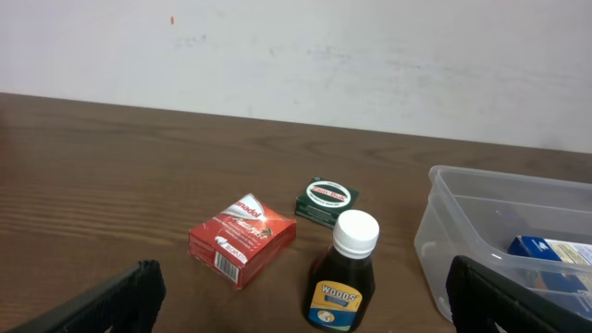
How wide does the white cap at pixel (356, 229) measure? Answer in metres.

About 0.029 metres

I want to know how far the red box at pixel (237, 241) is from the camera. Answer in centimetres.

About 28.1 centimetres

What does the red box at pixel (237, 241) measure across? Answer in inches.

About 3.2 inches

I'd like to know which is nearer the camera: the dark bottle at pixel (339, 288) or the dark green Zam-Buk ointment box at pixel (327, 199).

The dark bottle

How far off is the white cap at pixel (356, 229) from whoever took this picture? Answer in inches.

About 8.0 inches

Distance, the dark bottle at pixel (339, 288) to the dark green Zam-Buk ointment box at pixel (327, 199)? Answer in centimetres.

About 15.7 centimetres

